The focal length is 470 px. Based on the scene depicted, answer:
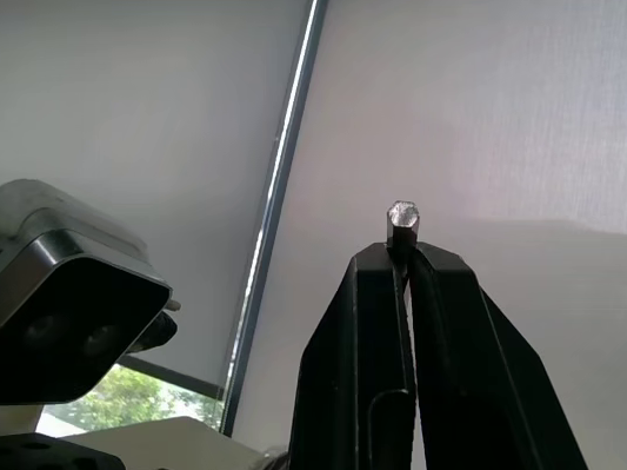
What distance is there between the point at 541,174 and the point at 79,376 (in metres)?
0.59

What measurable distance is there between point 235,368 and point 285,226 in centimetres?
24.7

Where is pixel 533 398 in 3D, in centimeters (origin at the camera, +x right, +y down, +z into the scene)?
(2.9, 2.2, 6.0)

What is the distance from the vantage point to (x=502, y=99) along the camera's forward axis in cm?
61.8

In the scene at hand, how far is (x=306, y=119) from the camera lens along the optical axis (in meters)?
0.76

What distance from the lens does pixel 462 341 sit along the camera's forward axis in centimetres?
6.4

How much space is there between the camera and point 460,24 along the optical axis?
0.66m

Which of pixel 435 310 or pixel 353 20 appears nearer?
pixel 435 310

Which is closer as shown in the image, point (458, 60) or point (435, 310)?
point (435, 310)

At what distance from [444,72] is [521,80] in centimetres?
11.0

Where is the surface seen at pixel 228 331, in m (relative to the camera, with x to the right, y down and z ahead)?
(-0.138, 0.159, 0.766)

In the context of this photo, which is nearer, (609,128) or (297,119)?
(609,128)

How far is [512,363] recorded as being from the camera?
0.06 metres

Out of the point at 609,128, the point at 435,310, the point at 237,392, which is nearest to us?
the point at 435,310

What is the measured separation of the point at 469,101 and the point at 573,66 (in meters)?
0.14

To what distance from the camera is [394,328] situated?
68 millimetres

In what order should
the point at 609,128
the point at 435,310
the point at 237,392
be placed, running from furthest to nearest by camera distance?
the point at 237,392 > the point at 609,128 > the point at 435,310

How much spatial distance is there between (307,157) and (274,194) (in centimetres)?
8.6

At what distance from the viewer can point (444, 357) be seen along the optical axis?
2.49 inches

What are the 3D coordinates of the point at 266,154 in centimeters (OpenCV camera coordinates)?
(-7.7, -13.3, 77.4)

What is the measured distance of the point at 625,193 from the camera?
1.761 feet

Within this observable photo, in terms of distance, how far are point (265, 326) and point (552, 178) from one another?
474 mm

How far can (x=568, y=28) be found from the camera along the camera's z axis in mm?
591
